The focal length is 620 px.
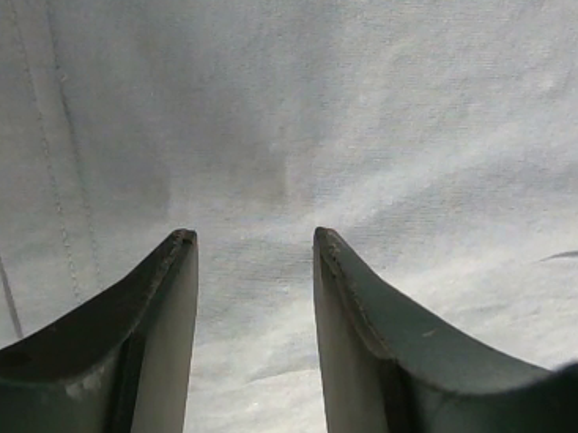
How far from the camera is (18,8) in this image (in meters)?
0.12

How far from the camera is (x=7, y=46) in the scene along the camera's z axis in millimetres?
122

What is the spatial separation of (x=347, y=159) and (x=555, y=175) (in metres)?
0.07

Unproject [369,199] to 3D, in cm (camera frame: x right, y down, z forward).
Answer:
(2.2, -0.5, 17.4)

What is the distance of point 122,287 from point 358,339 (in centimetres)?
4.3

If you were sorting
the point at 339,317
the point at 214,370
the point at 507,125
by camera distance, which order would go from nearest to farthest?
the point at 339,317 < the point at 507,125 < the point at 214,370

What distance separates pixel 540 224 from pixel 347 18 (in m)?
0.10

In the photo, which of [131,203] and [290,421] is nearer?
[131,203]

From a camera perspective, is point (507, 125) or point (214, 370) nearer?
point (507, 125)

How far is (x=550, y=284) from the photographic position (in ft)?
0.72

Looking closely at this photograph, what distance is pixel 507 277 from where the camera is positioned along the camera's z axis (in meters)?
0.21

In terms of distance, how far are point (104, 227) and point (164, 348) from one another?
0.07 m

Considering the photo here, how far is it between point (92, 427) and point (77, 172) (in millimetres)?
98

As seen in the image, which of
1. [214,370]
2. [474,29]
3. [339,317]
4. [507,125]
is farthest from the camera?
[214,370]

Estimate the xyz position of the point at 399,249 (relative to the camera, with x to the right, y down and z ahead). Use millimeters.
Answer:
(33, 10, 191)

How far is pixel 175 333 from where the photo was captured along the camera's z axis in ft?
0.36

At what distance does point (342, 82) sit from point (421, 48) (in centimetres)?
2.0

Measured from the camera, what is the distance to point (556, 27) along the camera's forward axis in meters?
0.15

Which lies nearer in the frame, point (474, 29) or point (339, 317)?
point (339, 317)

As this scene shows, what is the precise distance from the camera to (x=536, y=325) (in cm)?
23.5

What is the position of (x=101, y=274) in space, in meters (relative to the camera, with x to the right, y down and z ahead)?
(-0.052, 0.016, 0.169)

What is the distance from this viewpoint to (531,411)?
0.04m

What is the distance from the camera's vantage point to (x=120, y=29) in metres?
0.12
